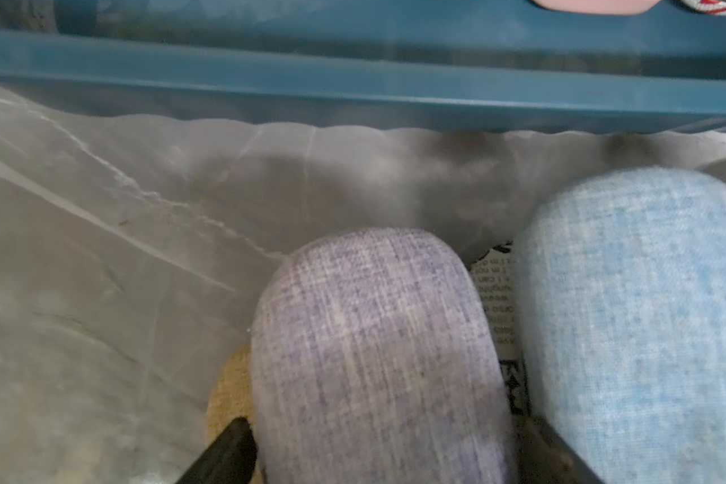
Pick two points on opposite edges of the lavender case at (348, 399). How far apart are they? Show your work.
Actual size ≈ 5.6 cm
Edge pixels: (251, 399), (507, 399)
Apparent size = 507 − 251 = 256 px
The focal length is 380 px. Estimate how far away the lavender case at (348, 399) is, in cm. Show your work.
Distance from the camera = focal length × actual size ÷ apparent size = 380 × 5.6 ÷ 256 = 8.3 cm
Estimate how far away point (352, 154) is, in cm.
15.0
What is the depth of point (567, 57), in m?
0.17
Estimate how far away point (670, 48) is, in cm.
17.9
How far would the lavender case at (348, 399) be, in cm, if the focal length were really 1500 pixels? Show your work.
Distance from the camera = focal length × actual size ÷ apparent size = 1500 × 5.6 ÷ 256 = 32.8 cm
